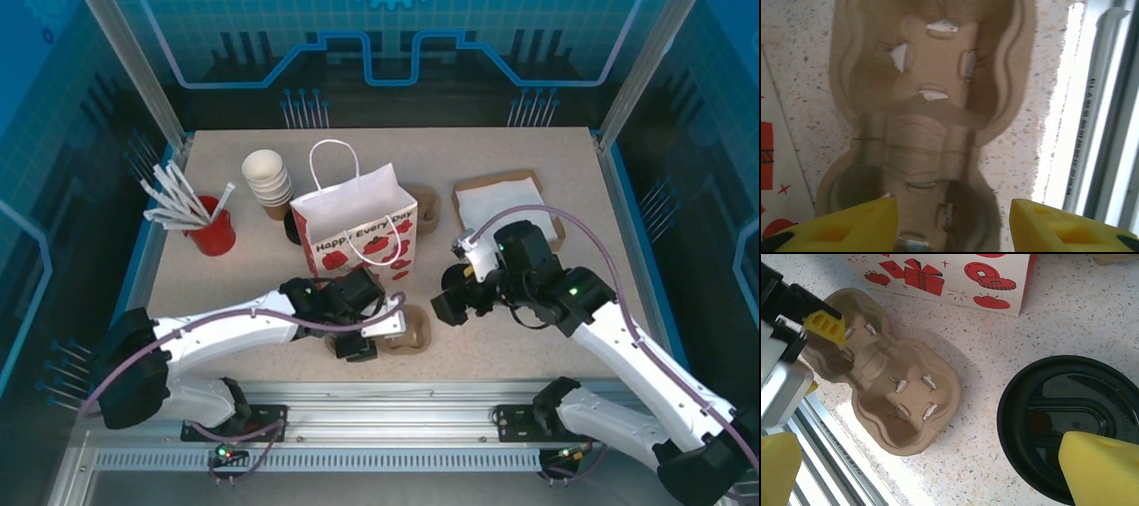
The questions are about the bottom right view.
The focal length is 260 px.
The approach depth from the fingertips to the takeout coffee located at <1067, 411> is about 5.4 centimetres.
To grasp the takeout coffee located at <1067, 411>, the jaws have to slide right.
